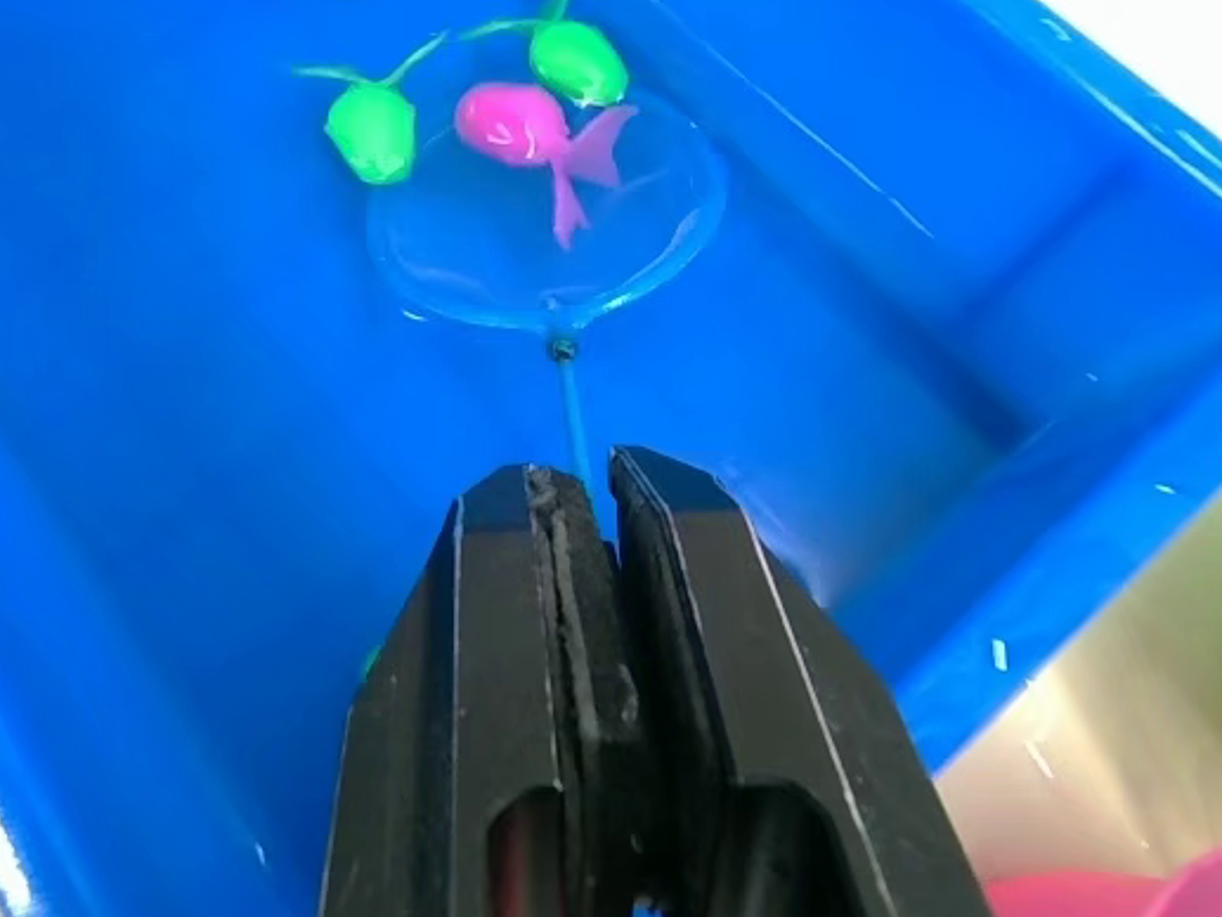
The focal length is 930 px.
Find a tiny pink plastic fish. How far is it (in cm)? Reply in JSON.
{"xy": [514, 124], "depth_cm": 19.3}
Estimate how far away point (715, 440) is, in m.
0.185
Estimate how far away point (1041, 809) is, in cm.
17.1
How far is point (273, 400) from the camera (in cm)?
18.6
